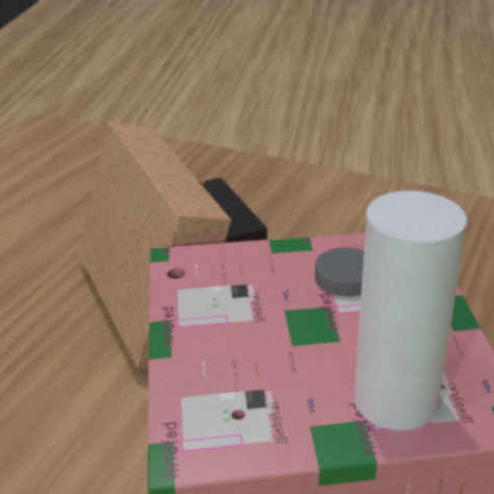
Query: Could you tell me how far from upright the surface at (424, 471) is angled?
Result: 0 deg
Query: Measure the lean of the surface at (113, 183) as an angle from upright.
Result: 19 deg
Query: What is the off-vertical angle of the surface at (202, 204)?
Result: 71 deg
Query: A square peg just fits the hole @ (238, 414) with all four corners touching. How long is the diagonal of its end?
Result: 4 millimetres
